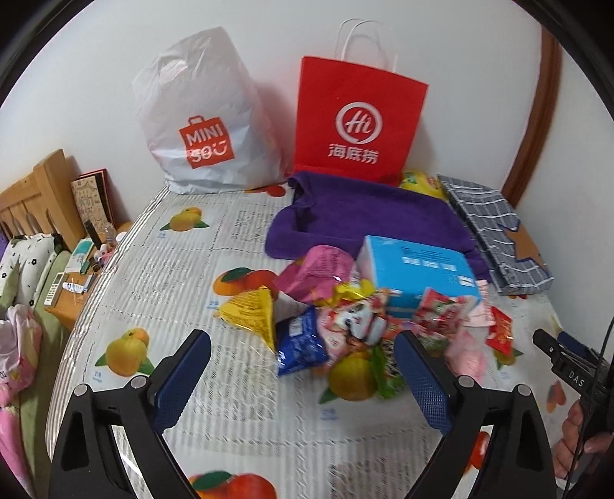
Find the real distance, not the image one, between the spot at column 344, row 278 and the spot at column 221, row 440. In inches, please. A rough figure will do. approximately 8 inches
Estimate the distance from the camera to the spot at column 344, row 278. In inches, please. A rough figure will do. approximately 9 inches
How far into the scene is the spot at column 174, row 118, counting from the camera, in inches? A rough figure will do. approximately 12 inches
